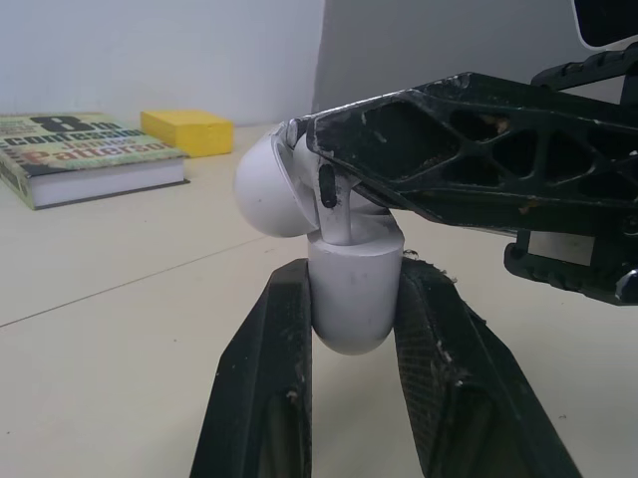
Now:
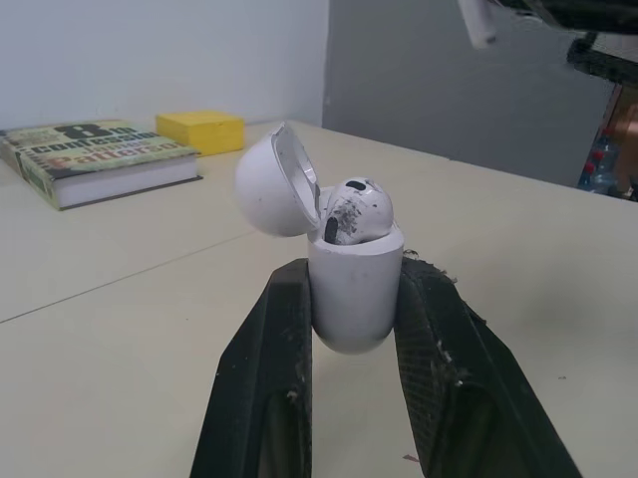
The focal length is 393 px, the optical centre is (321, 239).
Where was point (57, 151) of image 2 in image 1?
[33, 145]
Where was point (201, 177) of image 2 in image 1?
[189, 181]
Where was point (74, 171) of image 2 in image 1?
[52, 169]
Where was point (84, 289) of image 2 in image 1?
[61, 301]
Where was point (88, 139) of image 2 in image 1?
[68, 134]
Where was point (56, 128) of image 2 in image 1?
[32, 119]
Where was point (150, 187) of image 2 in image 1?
[133, 189]
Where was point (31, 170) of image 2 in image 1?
[4, 164]
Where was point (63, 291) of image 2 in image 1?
[38, 303]
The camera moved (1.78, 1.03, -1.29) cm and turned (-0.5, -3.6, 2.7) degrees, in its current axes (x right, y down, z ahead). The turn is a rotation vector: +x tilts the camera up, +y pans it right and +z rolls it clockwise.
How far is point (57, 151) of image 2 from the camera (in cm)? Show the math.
In image 1: (33, 145)
Lens distortion: small
With the camera's turn undone = (33, 145) rotated by (0.5, 3.6, -2.7) degrees = (65, 158)
Shift in x = 65 − 57 = 8 px, too small to triangulate
Depth by eye ≈ 44.0 cm
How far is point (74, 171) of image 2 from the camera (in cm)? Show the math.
In image 1: (52, 169)
Lens distortion: small
With the camera's turn undone = (52, 169) rotated by (0.5, 3.6, -2.7) degrees = (84, 180)
Shift in x = 84 − 74 = 10 px
Pixels from centre = 84 − 321 = -237 px
Depth = (focal length × move right − pixels from centre × move ahead) / shift = (393 × 1.78 − (-237) × (-1.29)) / 10 = (699.54 − 305.73) / 10 = 393.81 / 10 = 39.4 cm
